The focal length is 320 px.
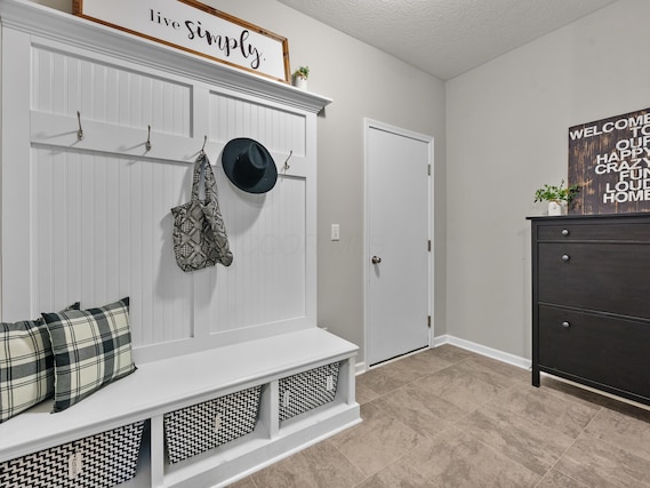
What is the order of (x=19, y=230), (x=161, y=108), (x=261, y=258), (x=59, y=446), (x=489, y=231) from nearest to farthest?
(x=59, y=446)
(x=19, y=230)
(x=161, y=108)
(x=261, y=258)
(x=489, y=231)

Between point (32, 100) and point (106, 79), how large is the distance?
325 mm

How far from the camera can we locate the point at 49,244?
54.8 inches

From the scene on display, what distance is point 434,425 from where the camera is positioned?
75.1 inches

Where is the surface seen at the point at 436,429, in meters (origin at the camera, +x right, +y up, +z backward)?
(0.64, -1.07, -1.87)

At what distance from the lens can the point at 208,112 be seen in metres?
1.80

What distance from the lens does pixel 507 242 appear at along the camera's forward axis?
2859 mm

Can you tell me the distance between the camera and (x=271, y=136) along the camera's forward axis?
81.4 inches

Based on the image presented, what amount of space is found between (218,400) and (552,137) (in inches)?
117

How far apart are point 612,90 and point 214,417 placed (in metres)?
3.22

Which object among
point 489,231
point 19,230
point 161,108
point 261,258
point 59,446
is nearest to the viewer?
point 59,446

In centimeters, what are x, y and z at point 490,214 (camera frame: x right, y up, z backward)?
(151, 27, -298)

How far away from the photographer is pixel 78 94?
1.45 meters

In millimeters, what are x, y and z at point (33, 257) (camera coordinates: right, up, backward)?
(-1299, -61, -1360)

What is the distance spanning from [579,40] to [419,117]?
1.20 metres

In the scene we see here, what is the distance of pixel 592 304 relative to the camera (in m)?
2.09

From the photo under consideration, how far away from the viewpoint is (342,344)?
1.95m

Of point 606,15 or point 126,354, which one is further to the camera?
point 606,15

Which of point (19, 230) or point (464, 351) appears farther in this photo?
point (464, 351)

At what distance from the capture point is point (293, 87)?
6.69 feet

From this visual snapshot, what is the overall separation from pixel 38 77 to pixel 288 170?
130 centimetres

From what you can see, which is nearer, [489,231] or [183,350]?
[183,350]

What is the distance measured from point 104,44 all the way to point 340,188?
162 cm
